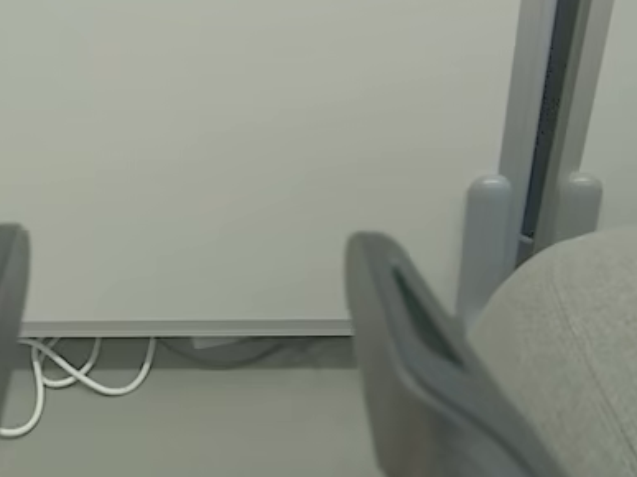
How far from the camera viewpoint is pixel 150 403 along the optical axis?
85.0cm

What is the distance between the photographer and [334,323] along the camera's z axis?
0.86 m

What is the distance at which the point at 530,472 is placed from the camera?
75mm

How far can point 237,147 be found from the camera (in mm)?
748

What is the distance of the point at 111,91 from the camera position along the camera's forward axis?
71.0 cm

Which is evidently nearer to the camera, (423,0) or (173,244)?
(423,0)

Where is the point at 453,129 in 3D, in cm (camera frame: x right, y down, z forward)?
(12.0, -10.1, 75.8)

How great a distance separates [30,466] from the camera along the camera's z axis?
766mm

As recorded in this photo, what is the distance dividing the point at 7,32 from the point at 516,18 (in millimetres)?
442

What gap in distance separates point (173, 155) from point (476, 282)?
33.0 cm

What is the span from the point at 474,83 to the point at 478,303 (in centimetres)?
23.5

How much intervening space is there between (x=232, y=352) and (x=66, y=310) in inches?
7.88

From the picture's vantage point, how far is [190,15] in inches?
26.86

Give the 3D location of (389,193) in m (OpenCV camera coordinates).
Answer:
(0.065, -0.044, 0.787)

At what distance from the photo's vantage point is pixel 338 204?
2.585 feet

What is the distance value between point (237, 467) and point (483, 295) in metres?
0.30

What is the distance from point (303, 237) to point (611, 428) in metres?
0.47

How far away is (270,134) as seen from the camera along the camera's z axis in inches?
29.35

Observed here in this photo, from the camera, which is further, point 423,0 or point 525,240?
point 525,240

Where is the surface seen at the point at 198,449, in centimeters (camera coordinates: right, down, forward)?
(-12.1, 21.0, 80.0)
